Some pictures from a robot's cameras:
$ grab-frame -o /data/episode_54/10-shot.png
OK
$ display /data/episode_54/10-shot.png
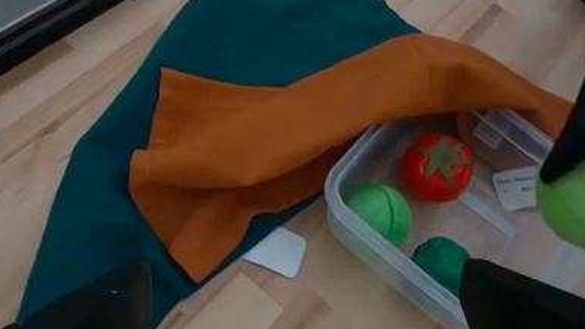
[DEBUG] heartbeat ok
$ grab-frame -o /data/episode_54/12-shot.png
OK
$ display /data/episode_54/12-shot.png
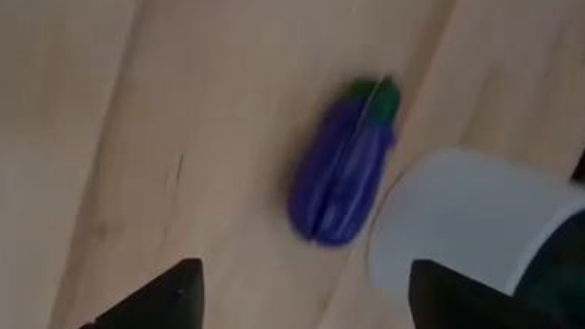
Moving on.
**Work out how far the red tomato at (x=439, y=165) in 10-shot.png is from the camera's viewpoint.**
Approximately 38.3 cm.

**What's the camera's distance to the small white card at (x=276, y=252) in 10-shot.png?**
Approximately 37.0 cm.

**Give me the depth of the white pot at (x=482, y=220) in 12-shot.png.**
Approximately 21.9 cm.

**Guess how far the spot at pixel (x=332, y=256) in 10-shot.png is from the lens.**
Approximately 38.0 cm.

